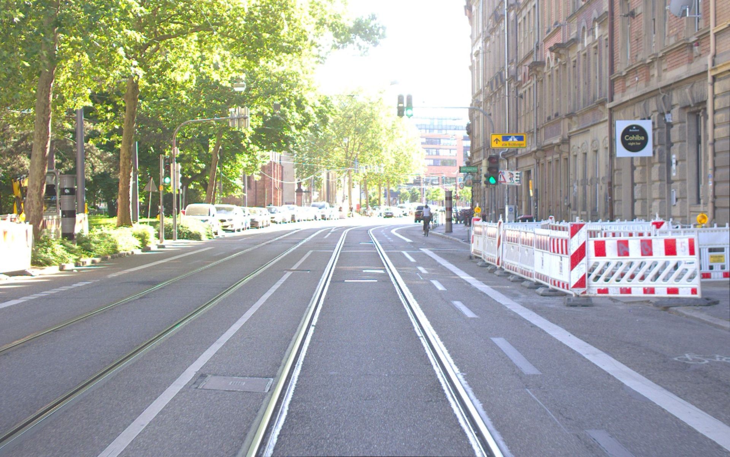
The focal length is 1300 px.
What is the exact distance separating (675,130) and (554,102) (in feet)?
68.8

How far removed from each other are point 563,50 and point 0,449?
43.6 metres

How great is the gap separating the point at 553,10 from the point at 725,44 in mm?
26505

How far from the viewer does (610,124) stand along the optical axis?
1575 inches

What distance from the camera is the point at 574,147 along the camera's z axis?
45911 millimetres

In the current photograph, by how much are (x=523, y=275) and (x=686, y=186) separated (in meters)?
6.08

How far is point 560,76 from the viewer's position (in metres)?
51.0

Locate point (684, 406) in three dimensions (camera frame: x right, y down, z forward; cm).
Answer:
(239, 135, 969)

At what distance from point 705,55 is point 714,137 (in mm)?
1942

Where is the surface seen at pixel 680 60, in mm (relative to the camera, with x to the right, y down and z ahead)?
(7618, -3881, 31245)

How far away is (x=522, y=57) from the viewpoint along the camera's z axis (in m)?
62.3

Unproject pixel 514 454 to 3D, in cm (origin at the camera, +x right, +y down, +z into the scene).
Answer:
(92, 137, 784)

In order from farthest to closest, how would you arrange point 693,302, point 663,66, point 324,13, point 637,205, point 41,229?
point 324,13 > point 637,205 > point 663,66 > point 41,229 > point 693,302

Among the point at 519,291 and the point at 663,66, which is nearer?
the point at 519,291

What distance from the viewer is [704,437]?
846cm

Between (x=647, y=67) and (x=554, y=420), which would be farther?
(x=647, y=67)

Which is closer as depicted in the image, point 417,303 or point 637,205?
point 417,303

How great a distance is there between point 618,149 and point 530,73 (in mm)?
21377

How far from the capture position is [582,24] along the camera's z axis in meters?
45.2

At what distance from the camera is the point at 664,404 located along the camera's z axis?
9810 mm

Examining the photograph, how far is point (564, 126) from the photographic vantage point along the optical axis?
49.7 m

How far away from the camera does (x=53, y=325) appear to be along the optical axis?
16.0 metres

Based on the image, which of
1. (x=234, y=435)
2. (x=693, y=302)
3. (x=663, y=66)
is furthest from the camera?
(x=663, y=66)
